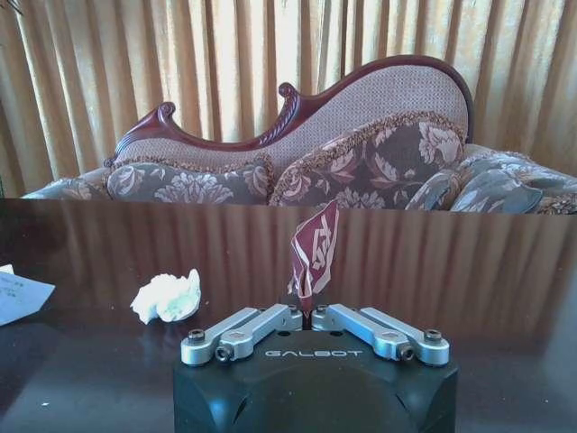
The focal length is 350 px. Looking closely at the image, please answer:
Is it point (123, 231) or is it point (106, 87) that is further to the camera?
point (106, 87)

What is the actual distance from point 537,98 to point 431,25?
28.34 inches

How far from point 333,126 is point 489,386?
4.640ft

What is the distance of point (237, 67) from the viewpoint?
202.3 centimetres

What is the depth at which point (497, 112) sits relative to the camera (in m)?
2.016

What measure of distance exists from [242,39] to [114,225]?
1859 mm

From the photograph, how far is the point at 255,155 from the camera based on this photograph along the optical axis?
5.130ft

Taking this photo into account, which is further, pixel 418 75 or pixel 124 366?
pixel 418 75

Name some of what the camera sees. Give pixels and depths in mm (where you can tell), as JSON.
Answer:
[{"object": "dark red-and-white wrapper", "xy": [315, 255]}, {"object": "crumpled paper", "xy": [167, 296], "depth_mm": 243}]

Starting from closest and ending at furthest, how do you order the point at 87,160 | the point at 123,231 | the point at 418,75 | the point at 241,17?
the point at 123,231 < the point at 418,75 < the point at 241,17 < the point at 87,160

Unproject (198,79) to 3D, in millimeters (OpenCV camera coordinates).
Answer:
(-511, -823, 2085)

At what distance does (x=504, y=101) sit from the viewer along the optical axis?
6.530ft

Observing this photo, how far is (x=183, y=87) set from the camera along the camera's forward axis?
210.1 cm

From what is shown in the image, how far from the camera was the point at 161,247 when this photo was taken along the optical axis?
37.0 cm

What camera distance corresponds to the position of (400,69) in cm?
146.5

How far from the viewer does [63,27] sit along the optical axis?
2045 millimetres

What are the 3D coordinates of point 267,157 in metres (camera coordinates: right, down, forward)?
(-0.075, -0.258, 1.491)

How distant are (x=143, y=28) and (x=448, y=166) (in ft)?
6.010
